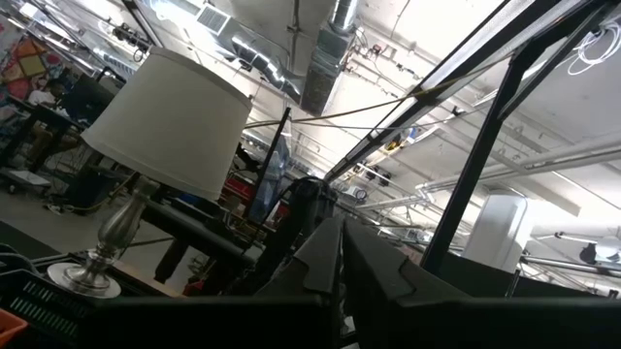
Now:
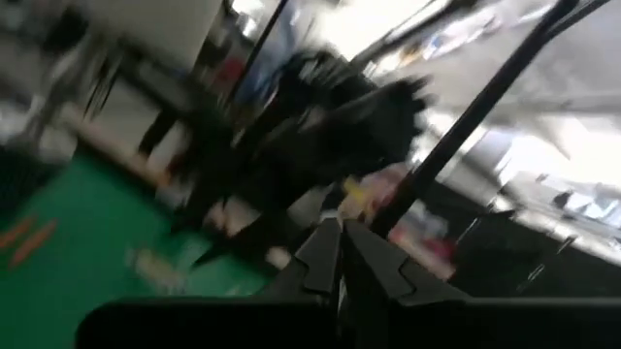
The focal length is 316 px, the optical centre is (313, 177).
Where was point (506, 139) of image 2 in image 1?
[508, 201]
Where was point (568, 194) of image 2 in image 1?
[593, 244]
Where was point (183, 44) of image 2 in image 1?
[212, 182]
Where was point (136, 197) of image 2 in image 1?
hidden
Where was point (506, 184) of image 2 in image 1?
[527, 244]
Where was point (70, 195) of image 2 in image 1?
hidden
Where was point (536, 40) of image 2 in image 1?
[493, 121]
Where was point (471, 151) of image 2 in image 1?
[479, 220]
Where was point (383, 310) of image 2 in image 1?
on the gripper
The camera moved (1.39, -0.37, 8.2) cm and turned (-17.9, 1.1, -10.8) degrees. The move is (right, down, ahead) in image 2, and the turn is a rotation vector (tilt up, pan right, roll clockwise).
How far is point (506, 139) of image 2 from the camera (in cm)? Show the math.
In image 1: (508, 201)
Lens distortion: small
Without the rotation = (508, 201) rotated by (17.9, -1.1, 10.8) degrees = (503, 138)
Parallax in x = 503 - 506 = -3 px, too small to triangulate
Estimated depth ≈ 342.8 cm
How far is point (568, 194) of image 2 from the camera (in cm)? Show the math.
In image 1: (593, 244)
Lens distortion: small
Without the rotation = (593, 244) rotated by (17.9, -1.1, 10.8) degrees = (564, 192)
Parallax in x = 564 - 568 = -4 px, too small to triangulate
Estimated depth ≈ 317.2 cm
